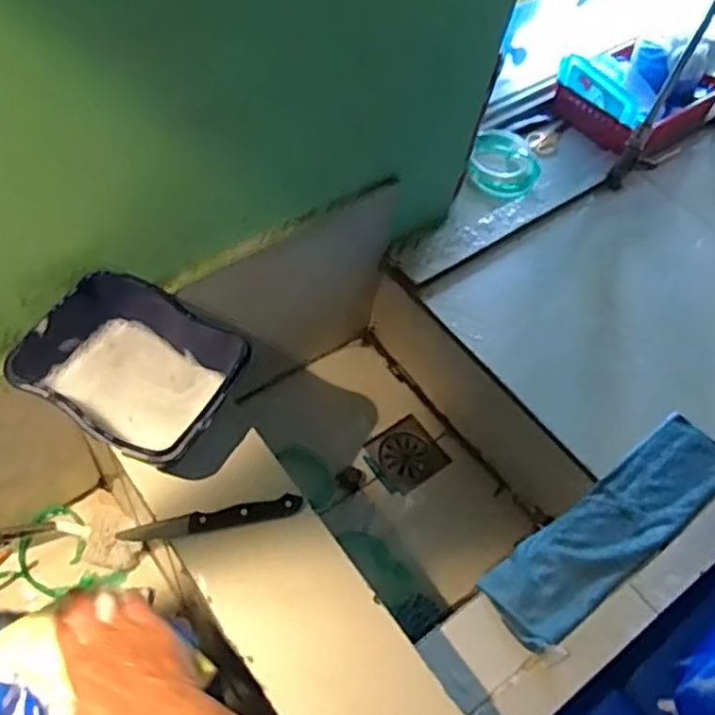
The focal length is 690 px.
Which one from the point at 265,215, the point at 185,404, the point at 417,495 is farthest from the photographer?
the point at 417,495

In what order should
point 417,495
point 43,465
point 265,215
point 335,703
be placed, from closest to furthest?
point 335,703 < point 265,215 < point 43,465 < point 417,495

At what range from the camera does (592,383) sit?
1022 mm

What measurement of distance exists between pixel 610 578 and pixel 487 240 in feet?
1.81

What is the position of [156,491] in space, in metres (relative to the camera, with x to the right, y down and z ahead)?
(-0.204, 0.136, 0.676)

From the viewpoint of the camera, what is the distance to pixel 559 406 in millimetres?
998

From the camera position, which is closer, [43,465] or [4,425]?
[4,425]

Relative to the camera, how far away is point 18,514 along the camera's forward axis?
1007 mm

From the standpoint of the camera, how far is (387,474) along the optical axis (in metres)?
1.14

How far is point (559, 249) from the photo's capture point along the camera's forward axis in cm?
116.9

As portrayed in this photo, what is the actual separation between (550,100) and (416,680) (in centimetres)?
112.9

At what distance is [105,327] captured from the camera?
0.75 m

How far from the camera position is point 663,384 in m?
1.07

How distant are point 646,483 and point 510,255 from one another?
41.0 cm

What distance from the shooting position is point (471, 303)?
1082mm

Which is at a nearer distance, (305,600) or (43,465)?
(305,600)

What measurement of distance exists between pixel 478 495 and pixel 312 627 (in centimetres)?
55.3

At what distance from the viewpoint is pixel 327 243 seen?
972mm

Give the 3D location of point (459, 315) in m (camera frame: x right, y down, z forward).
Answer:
(0.152, -0.062, 1.068)

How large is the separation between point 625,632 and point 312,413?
1.818 feet

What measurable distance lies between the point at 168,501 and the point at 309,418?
1.552ft

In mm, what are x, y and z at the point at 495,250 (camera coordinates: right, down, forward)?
(220, -172, 1150)

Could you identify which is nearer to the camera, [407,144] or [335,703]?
[335,703]
